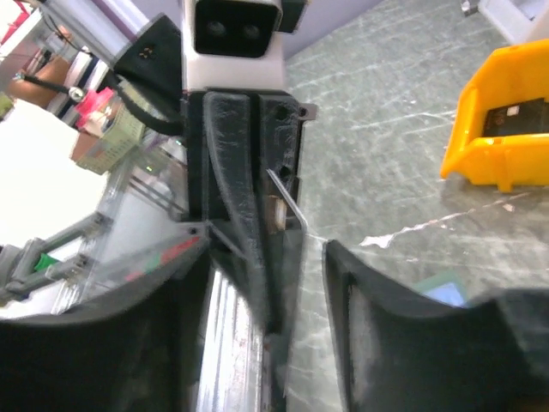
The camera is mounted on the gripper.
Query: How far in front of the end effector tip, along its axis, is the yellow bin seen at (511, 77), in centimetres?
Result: 23.3 centimetres
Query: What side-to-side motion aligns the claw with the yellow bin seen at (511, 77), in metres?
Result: right by 0.237 metres
